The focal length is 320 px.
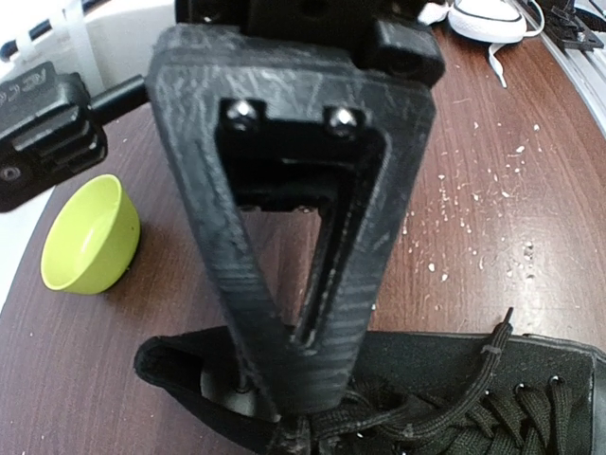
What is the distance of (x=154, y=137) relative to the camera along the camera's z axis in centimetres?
35.0

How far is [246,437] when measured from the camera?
109 millimetres

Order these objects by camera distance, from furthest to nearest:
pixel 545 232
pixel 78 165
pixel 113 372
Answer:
pixel 113 372 > pixel 545 232 > pixel 78 165

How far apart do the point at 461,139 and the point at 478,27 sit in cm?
14.7

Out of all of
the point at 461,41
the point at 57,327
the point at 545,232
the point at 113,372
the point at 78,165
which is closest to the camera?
the point at 78,165

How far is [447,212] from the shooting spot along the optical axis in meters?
0.193

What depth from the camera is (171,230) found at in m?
0.256

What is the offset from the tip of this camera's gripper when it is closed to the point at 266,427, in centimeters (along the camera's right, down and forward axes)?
(-1.8, 1.9, 1.3)

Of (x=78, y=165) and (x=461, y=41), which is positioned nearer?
(x=78, y=165)

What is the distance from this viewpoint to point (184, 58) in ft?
0.167

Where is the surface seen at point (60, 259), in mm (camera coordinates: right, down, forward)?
(-241, 21, 241)

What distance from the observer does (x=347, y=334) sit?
0.065m

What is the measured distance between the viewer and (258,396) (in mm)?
149

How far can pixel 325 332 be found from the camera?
6.4 centimetres

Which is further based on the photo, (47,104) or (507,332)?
(507,332)

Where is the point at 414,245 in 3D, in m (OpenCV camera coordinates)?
(0.063, 0.005, 0.189)

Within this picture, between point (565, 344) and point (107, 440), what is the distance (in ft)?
0.991

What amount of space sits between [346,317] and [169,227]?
0.773 ft

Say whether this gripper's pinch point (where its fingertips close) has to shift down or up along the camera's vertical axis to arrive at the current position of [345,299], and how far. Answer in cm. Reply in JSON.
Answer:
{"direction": "up", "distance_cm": 4.0}

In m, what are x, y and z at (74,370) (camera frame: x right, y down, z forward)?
(-0.214, 0.120, 0.216)

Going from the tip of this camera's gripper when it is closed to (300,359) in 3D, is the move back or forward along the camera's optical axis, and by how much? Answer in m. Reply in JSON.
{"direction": "back", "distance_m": 0.031}

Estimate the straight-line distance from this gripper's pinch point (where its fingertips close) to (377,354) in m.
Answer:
0.046

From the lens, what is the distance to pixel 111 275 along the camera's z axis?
223 millimetres

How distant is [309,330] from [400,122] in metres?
0.048

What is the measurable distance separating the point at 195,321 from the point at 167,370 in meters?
0.081

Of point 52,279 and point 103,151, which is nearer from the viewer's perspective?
point 103,151

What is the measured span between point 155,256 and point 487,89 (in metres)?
0.327
